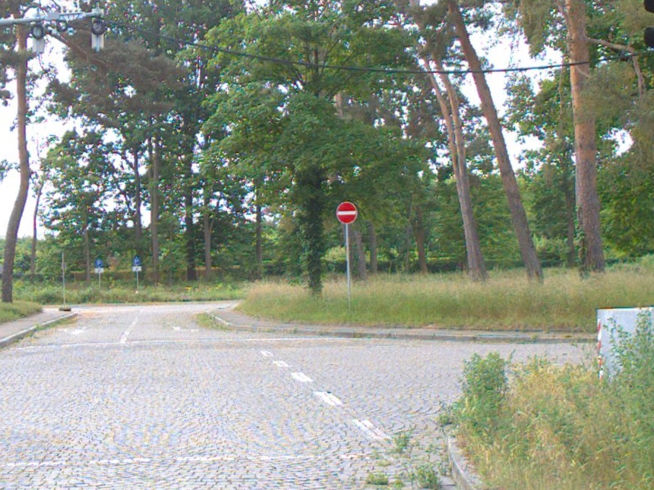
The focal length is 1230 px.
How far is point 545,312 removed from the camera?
1204 inches

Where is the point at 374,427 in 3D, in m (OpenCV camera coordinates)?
(0.47, 1.72, 12.22)

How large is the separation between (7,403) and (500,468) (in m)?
8.37

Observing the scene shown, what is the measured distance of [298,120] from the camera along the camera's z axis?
121 ft

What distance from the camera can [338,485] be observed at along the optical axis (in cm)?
894

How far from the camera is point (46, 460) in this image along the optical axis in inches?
397

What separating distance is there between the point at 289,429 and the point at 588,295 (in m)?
19.0

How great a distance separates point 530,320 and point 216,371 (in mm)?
12722

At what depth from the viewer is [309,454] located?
10.3 m

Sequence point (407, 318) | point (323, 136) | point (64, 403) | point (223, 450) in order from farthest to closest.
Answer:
point (323, 136) > point (407, 318) > point (64, 403) > point (223, 450)

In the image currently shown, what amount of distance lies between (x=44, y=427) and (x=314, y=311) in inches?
994

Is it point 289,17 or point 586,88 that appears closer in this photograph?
point 586,88

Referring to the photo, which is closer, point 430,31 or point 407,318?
point 407,318

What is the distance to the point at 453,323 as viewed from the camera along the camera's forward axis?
31409 mm

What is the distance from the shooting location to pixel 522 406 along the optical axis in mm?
9857

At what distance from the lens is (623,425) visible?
24.4 ft

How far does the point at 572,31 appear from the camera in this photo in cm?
3372

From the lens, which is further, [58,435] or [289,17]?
[289,17]

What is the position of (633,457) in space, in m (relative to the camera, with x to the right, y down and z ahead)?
(1.70, 1.14, 7.03)

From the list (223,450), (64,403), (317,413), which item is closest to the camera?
(223,450)

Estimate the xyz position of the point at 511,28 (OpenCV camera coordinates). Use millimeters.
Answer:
(4687, -5288, 32212)

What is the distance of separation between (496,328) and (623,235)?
1388 cm

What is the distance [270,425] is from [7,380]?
7.35m
